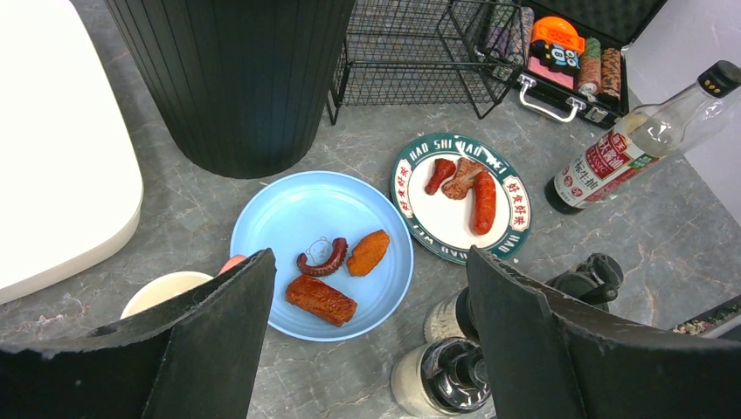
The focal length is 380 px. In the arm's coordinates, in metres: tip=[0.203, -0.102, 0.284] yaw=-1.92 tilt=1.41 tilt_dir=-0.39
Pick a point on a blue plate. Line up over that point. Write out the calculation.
Blue plate: at (317, 207)
Spot straight below the gripper: (313, 361)
Offset right in the image ≈ -0.009 m
Offset up in the image ≈ 0.173 m
Image right, in the arm's axes = (cos(yaw), sin(yaw)) = (cos(-1.92), sin(-1.92)) = (-0.342, -0.940)
Image up, in the arm's axes = (-sin(yaw), cos(yaw)) = (0.940, -0.342)
Move = offset right * image right + offset up * image up = -0.009 * (-0.342, -0.940) + 0.173 * (0.940, -0.342) = (0.166, -0.051) m
Target = tip + move = (0.203, -0.102) + (0.166, -0.051) = (0.369, -0.153) m
Length of the move = sqrt(0.166^2 + (-0.051)^2) = 0.174 m
Lined up already (within 0.02 m)? 0.174 >= 0.02, so no
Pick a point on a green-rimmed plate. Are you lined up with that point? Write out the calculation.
Green-rimmed plate: at (439, 216)
Spot straight below the gripper: (313, 361)
Offset right in the image ≈ 0.149 m
Offset up in the image ≈ 0.182 m
Image right, in the arm's axes = (cos(yaw), sin(yaw)) = (cos(-1.92), sin(-1.92)) = (-0.342, -0.940)
Image up, in the arm's axes = (-sin(yaw), cos(yaw)) = (0.940, -0.342)
Move = offset right * image right + offset up * image up = 0.149 * (-0.342, -0.940) + 0.182 * (0.940, -0.342) = (0.120, -0.202) m
Target = tip + move = (0.203, -0.102) + (0.120, -0.202) = (0.323, -0.304) m
Length of the move = sqrt(0.120^2 + (-0.202)^2) = 0.235 m
Lined up (within 0.02 m)? 0.235 >= 0.02, so no
